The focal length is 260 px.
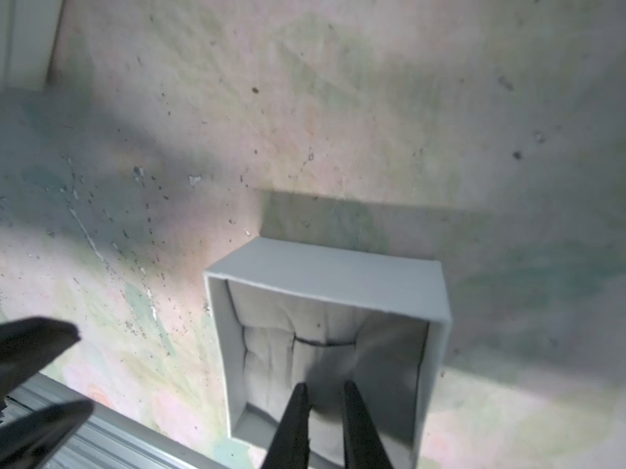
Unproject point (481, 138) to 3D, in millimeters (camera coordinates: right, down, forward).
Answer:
(50, -26, 77)

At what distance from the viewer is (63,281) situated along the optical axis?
17.5cm

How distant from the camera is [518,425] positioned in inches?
3.86

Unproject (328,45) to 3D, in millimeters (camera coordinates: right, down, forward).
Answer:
(5, -55, 84)

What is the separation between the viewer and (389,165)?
8.8 centimetres

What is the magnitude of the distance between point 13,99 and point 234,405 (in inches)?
7.04

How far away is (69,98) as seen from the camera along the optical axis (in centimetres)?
12.7

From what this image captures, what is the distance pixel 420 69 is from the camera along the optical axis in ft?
0.25

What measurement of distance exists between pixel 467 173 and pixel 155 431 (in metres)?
0.25

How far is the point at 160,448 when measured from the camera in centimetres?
19.9

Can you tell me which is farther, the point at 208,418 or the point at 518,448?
the point at 208,418

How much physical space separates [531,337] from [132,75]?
17.7 cm

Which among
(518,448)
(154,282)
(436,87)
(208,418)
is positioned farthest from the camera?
(208,418)

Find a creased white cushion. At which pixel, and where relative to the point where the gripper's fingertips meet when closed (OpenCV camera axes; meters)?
(273, 344), offset (-0.018, -0.014, 0.006)

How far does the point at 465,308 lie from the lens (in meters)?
0.09

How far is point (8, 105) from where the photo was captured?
0.14m

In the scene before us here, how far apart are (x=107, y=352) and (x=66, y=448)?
0.17m
